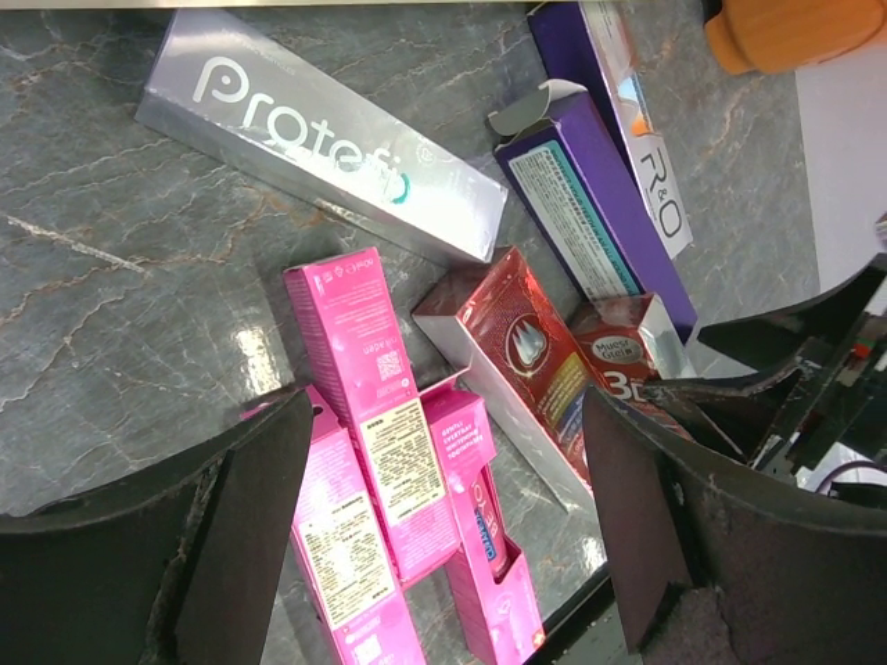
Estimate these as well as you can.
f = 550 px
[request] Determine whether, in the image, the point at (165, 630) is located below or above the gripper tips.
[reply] below
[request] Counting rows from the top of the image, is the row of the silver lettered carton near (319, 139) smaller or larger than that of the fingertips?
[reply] smaller
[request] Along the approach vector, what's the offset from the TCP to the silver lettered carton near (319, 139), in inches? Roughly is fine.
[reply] around 5 in
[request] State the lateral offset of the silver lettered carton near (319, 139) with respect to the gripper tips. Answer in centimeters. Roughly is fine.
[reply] left: 5 cm
